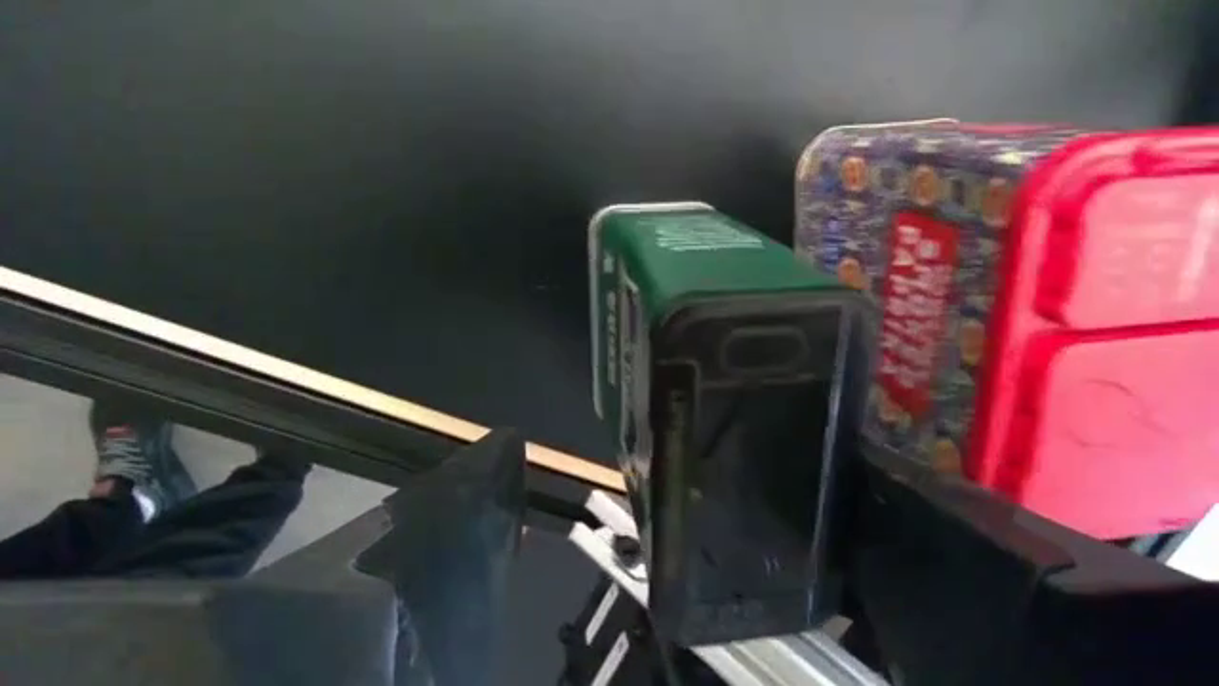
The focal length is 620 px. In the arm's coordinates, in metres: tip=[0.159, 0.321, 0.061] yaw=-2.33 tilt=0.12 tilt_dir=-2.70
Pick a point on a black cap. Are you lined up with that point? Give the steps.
Black cap: at (734, 420)
Where the gripper would land: (677, 451)
Error right in the picture ≈ 0.005 m
Error up in the picture ≈ 0.015 m
Picture right, in the arm's axes = (cos(yaw), sin(yaw)) = (cos(-2.33), sin(-2.33)) = (-0.688, -0.725)
Picture up, in the arm's axes = (-sin(yaw), cos(yaw)) = (0.725, -0.688)
Move = error right × picture right + error up × picture up = 0.005 × (-0.688, -0.725) + 0.015 × (0.725, -0.688) = (0.007, -0.014) m
New position = tip + move = (0.159, 0.321) + (0.007, -0.014) = (0.166, 0.307) m
Distance to move = √(0.007² + (-0.014)²) = 0.016 m
Lined up (within 0.02 m)? 0.016 < 0.02, so yes
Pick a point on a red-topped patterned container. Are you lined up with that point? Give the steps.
Red-topped patterned container: at (1067, 324)
Where the gripper would land: (677, 451)
Error right in the picture ≈ 0.057 m
Error up in the picture ≈ 0.027 m
Picture right, in the arm's axes = (cos(yaw), sin(yaw)) = (cos(-2.33), sin(-2.33)) = (-0.688, -0.725)
Picture up, in the arm's axes = (-sin(yaw), cos(yaw)) = (0.725, -0.688)
Move = error right × picture right + error up × picture up = 0.057 × (-0.688, -0.725) + 0.027 × (0.725, -0.688) = (-0.020, -0.060) m
New position = tip + move = (0.159, 0.321) + (-0.020, -0.060) = (0.139, 0.261) m
Distance to move = √((-0.020)² + (-0.060)²) = 0.063 m
Lined up (within 0.02 m)? 0.063 ≥ 0.02, so no
